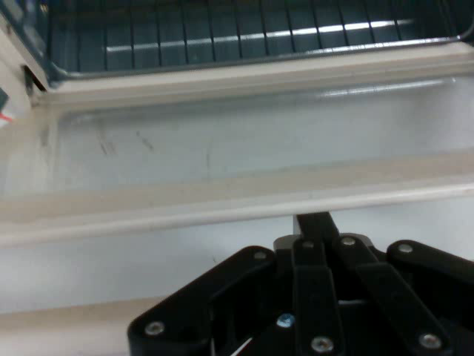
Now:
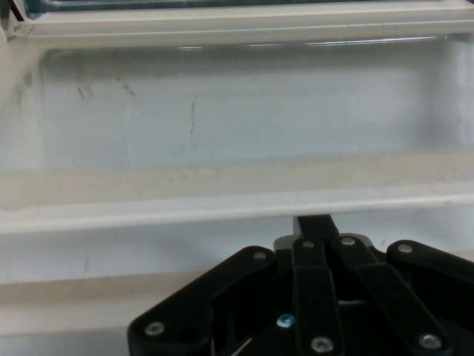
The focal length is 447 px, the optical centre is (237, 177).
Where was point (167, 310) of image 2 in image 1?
on the gripper
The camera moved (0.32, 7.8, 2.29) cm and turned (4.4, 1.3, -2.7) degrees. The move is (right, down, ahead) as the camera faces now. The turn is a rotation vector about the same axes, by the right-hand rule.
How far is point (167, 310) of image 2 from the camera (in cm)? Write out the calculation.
Match in image 1: it moves with the camera, so can't triangulate
Depth by eye ≈ 11.4 cm
